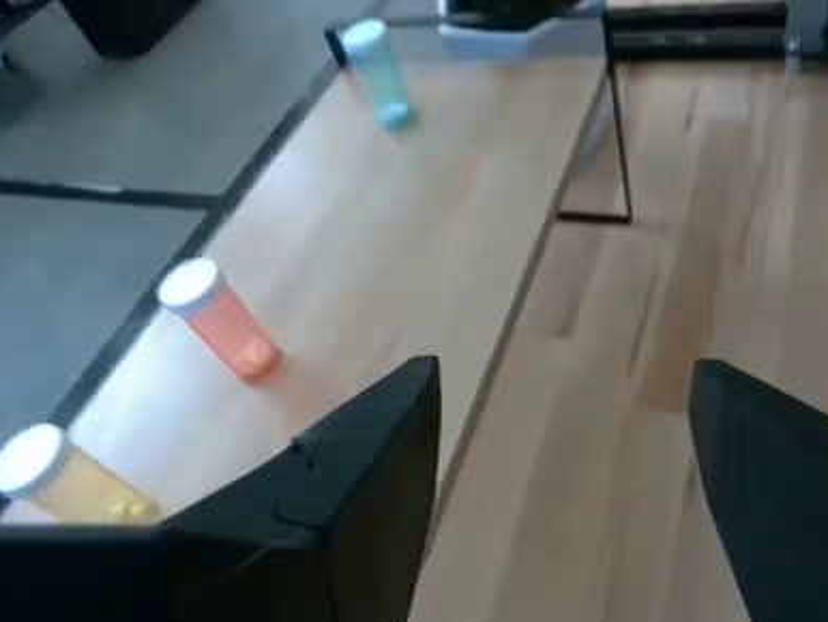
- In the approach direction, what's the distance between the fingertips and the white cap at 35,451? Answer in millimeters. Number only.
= 111
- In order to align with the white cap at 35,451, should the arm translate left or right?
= left
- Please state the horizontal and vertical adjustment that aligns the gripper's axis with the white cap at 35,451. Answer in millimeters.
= left 181 and down 88
